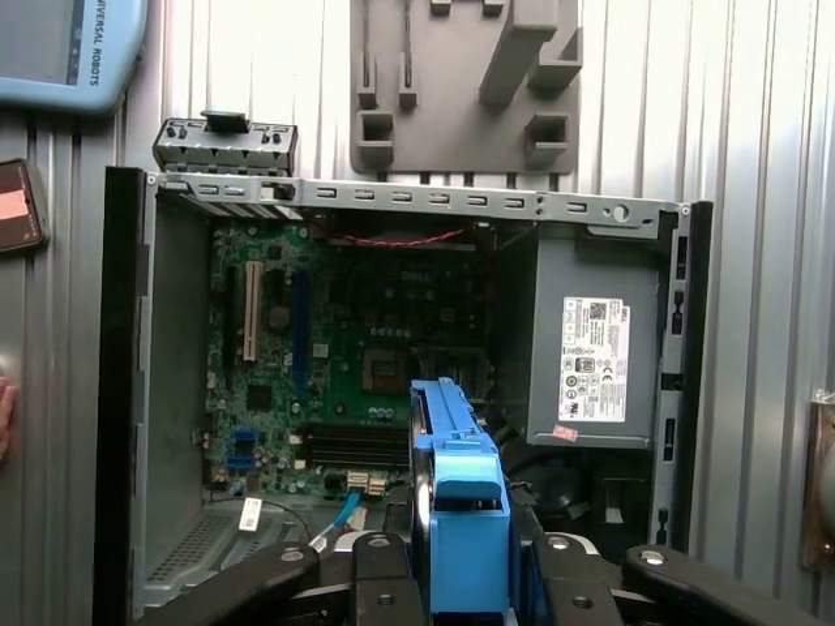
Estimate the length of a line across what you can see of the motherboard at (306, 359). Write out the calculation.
True size ≈ 24.7 cm
Edge pixels: (208, 353), (489, 371)
Size in pixels = √((489 − 208)² + (371 − 353)²) = 282 px
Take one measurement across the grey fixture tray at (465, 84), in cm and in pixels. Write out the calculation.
True size ≈ 20.5 cm
Edge pixels: (352, 86), (577, 86)
Size in pixels = 577 − 352 = 225 px
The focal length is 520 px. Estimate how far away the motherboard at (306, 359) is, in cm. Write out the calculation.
Depth = focal length × true size / size in pixels = 520 × 24.7 / 282 = 45.5 cm
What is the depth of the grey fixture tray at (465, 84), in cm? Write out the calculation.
Depth = focal length × true size / size in pixels = 520 × 20.5 / 225 = 47.4 cm
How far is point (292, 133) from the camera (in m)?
0.347
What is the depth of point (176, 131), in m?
0.342
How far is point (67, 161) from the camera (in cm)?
46.4
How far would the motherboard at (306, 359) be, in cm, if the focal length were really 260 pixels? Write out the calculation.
Depth = focal length × true size / size in pixels = 260 × 24.7 / 282 = 22.8 cm
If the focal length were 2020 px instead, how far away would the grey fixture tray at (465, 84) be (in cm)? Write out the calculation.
Depth = focal length × true size / size in pixels = 2020 × 20.5 / 225 = 184.0 cm
